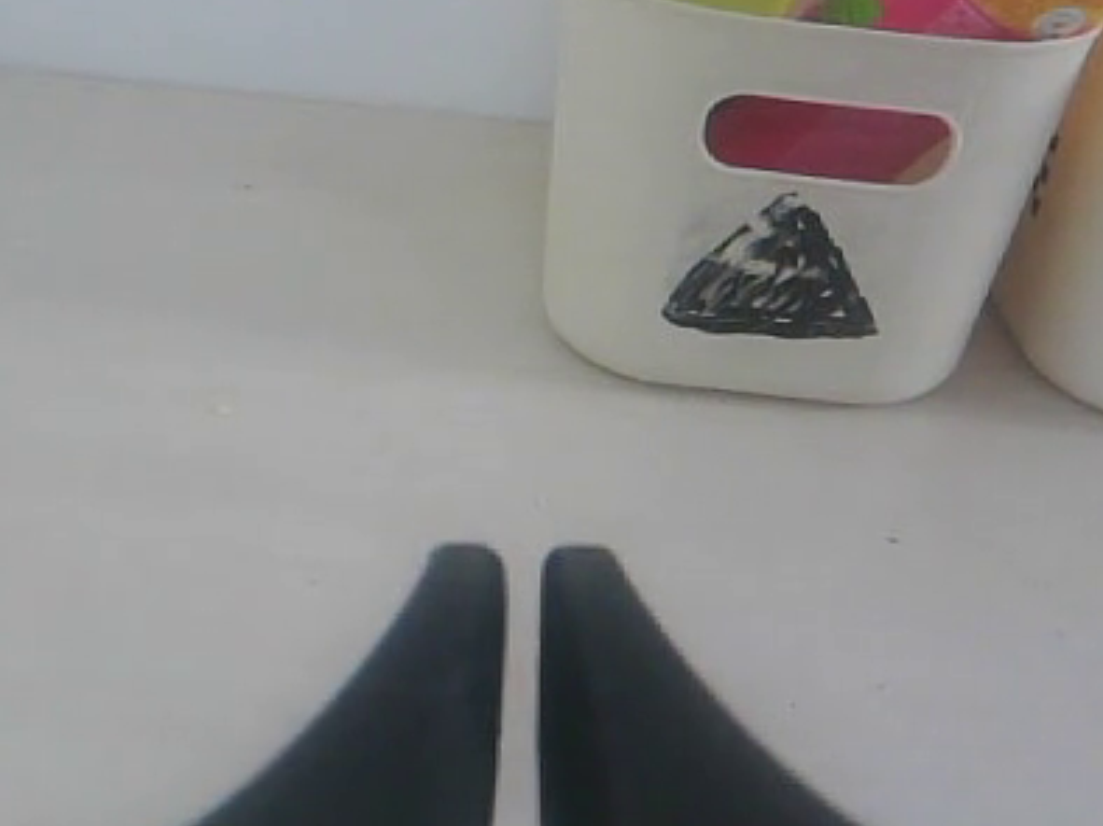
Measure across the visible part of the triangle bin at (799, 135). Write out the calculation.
Actual span ≈ 15.7 cm
Opposite edges: (556, 98), (1046, 143)
Span in the image = √((1046 − 556)² + (143 − 98)²) = 492 px
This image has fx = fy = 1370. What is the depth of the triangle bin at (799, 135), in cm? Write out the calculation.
Depth = focal length × actual span / span in the image = 1370 × 15.7 / 492 = 43.7 cm
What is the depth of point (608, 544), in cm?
41.9
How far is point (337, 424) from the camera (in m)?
0.455
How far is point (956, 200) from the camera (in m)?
0.440
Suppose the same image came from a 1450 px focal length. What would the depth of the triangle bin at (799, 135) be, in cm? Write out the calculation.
Depth = focal length × actual span / span in the image = 1450 × 15.7 / 492 = 46.3 cm
